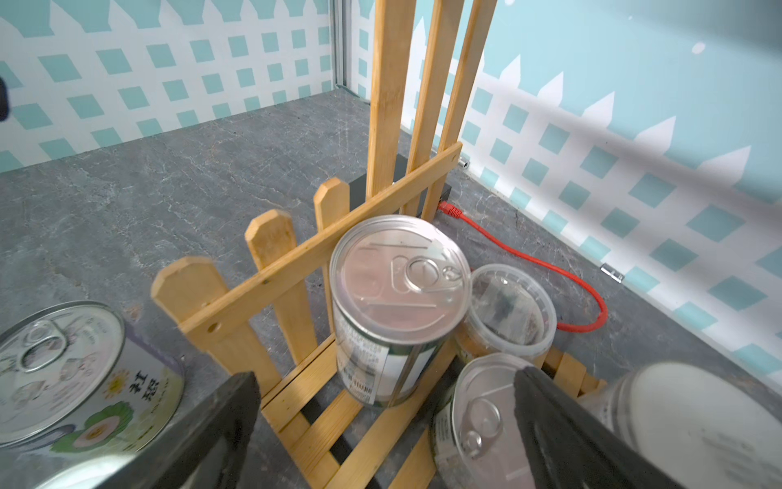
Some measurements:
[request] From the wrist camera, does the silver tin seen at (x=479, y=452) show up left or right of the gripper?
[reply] Right
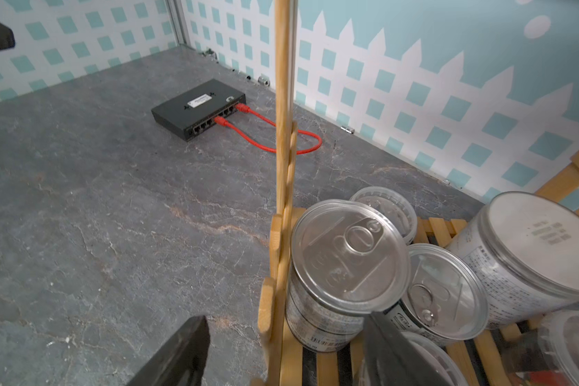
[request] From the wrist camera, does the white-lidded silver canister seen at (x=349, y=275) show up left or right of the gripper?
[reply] Right
